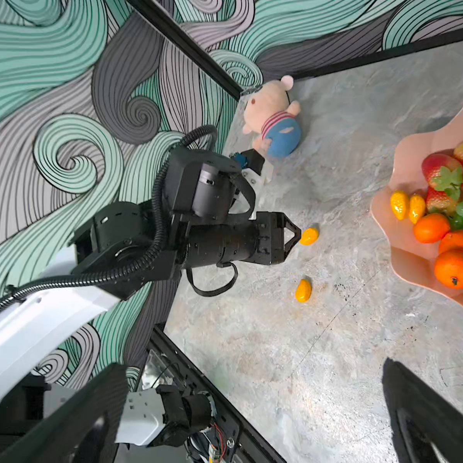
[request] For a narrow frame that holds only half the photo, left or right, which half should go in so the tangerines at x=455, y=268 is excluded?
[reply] left
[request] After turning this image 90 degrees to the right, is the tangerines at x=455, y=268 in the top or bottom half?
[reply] bottom
